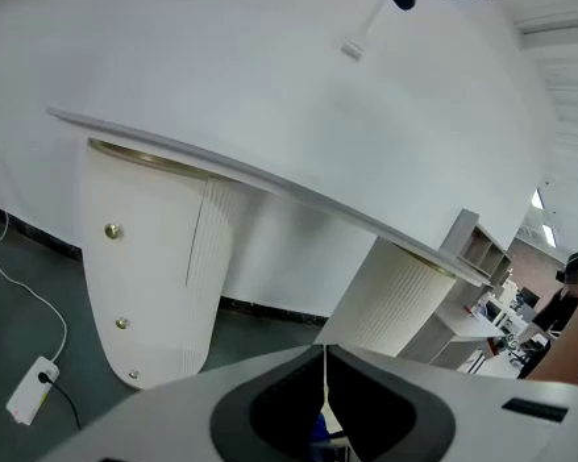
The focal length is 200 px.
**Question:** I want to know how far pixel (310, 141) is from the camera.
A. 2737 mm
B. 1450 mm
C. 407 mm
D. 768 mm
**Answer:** D. 768 mm

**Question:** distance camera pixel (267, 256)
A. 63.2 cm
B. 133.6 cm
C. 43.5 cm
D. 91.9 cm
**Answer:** D. 91.9 cm

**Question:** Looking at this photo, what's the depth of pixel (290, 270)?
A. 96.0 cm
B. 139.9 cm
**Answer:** A. 96.0 cm

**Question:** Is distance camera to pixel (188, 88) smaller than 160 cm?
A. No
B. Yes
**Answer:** B. Yes

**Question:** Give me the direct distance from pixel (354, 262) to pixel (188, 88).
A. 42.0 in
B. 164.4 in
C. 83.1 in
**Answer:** A. 42.0 in

